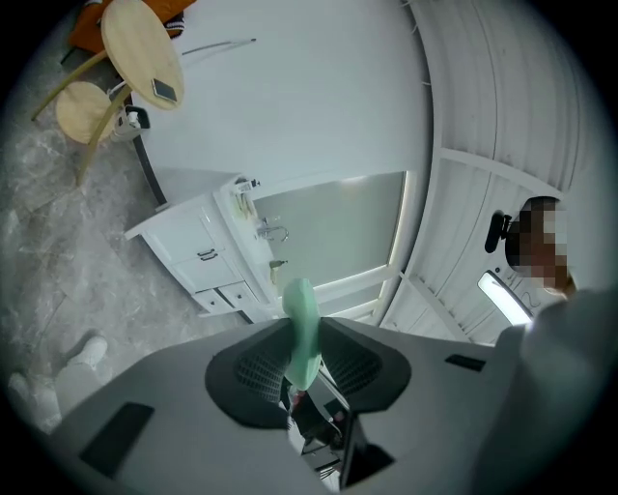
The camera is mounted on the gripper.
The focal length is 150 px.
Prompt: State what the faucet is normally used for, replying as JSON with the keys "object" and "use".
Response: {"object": "faucet", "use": "controlling the flow of water into a sink"}

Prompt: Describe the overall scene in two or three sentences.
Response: A wide-angle, tilted view shows a bright room with white walls, a grey marbled floor and a white cabinet with a sink area. Dark gripper jaws in the foreground hold a pale green object. A round wooden table stands off to one side, and a person with a pixelated face is at the other side.

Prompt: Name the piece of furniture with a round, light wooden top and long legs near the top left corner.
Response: A round wooden table

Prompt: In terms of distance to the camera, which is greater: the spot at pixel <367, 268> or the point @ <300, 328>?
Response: the spot at pixel <367, 268>

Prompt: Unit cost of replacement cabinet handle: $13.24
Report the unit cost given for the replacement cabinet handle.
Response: The replacement cabinet handle costs $13.24 per unit.

